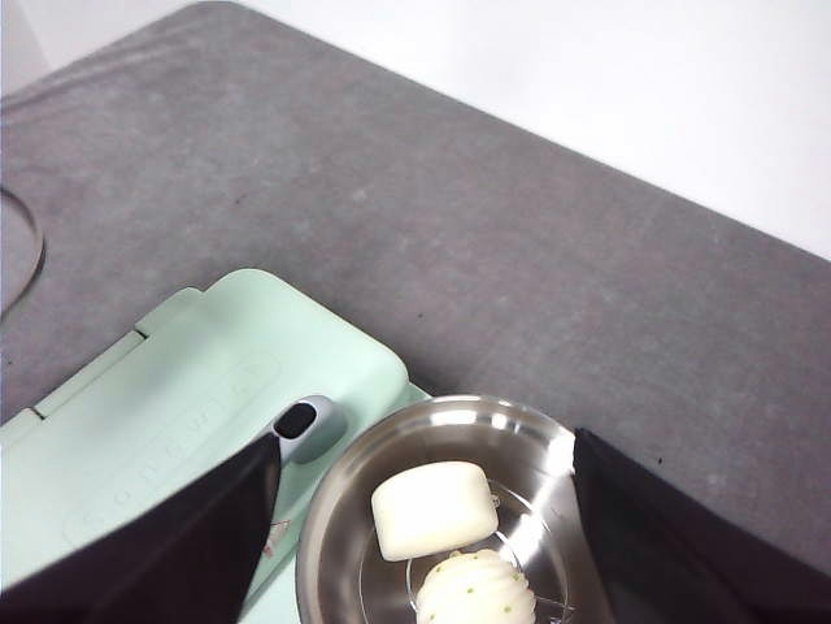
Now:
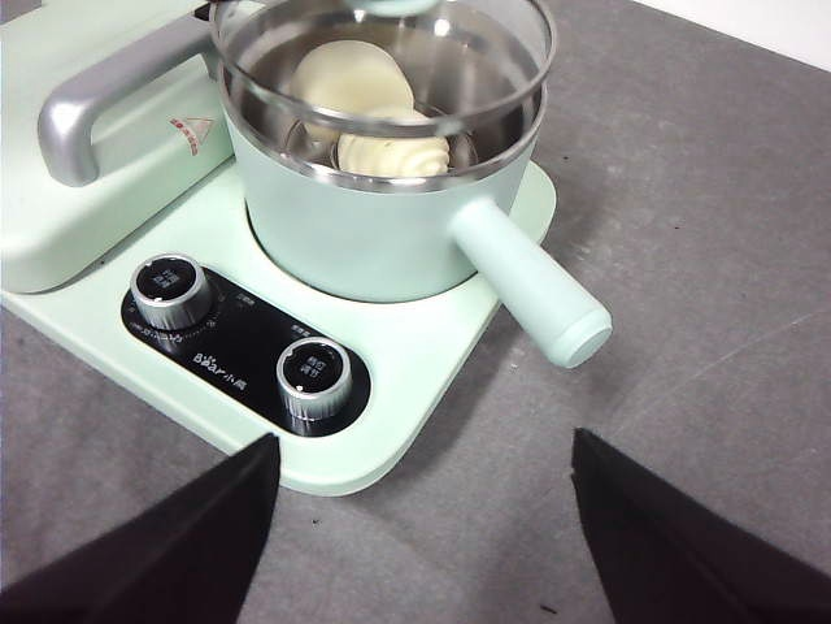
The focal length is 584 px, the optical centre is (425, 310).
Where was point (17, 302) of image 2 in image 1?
out of view
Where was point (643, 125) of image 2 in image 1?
[748, 410]
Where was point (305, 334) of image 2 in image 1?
out of view
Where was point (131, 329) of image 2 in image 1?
out of view
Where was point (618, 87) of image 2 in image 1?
[720, 353]
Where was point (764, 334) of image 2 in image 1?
out of view
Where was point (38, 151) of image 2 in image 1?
hidden
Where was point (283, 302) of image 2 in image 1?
out of view
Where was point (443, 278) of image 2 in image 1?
out of view
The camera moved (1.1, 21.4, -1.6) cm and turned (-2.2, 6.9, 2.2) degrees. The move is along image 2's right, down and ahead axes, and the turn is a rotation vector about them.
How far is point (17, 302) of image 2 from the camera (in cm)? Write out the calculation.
In image 1: out of view, so can't triangulate
Depth ≈ 28.6 cm
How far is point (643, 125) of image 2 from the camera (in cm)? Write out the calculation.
In image 1: (748, 410)
Lens distortion: small
Without the rotation = (748, 410) rotated by (2.2, -6.9, -2.2) degrees = (663, 372)
Disparity in y = 372 - 125 = 247 px
Pixels from centre = 372 - 310 = 62 px
Depth = (focal length · move down - pixels from centre · move ahead) / disparity = (584 · 21.4 - 62 · (-1.6)) / 247 = (12497.6 - (-99.2)) / 247 = 12596.8 / 247 = 51.0 cm
